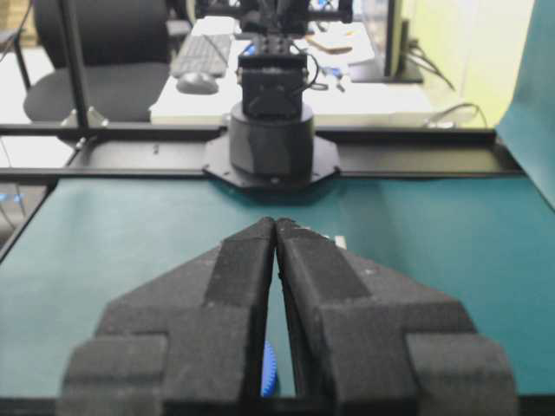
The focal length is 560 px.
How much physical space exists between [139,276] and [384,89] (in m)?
1.215

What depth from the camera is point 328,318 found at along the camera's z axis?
3.54 inches

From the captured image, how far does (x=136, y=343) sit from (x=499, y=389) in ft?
0.169

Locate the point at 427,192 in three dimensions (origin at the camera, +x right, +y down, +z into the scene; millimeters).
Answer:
(260, -39, 951)

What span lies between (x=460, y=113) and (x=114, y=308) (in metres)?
1.615

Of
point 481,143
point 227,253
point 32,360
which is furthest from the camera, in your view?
point 481,143

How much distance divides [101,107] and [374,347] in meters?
2.684

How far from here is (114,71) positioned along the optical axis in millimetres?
3064

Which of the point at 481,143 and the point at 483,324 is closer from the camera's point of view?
the point at 483,324

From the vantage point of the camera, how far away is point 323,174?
98.1cm

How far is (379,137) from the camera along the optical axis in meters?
1.169

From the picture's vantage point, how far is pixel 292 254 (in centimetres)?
12.2

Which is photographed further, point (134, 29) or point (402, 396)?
point (134, 29)

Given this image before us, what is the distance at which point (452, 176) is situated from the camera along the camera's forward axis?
0.997m

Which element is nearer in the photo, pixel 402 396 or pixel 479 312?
pixel 402 396

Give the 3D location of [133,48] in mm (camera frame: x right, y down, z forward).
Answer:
(-774, -929, 3114)

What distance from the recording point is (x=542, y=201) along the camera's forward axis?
92.0 centimetres

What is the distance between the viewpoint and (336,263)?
11.5 centimetres

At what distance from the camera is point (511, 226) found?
0.852 metres

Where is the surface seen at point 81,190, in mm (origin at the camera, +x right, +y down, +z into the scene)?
(-326, -44, 958)

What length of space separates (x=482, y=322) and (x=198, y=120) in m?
1.009

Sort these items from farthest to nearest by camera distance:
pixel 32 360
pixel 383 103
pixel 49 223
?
pixel 383 103
pixel 49 223
pixel 32 360
